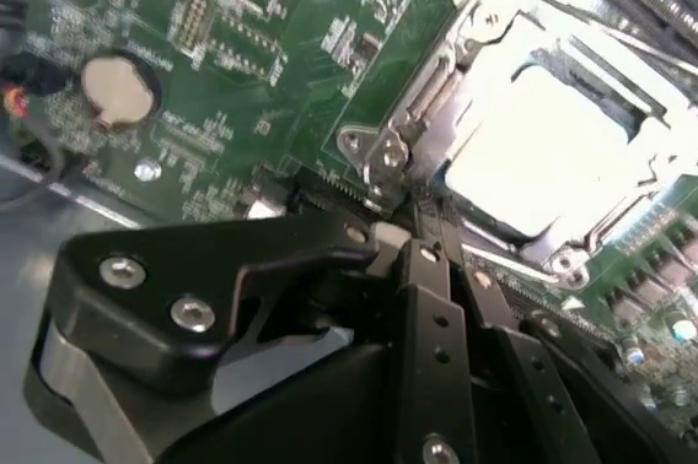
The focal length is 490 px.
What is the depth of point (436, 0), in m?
0.13
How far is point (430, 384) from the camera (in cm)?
7.5
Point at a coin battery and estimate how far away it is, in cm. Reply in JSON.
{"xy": [117, 90], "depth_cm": 14.1}
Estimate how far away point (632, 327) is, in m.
0.19
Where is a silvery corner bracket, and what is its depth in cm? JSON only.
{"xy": [384, 154], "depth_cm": 14.7}
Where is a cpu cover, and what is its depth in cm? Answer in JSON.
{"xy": [559, 23], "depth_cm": 12.8}
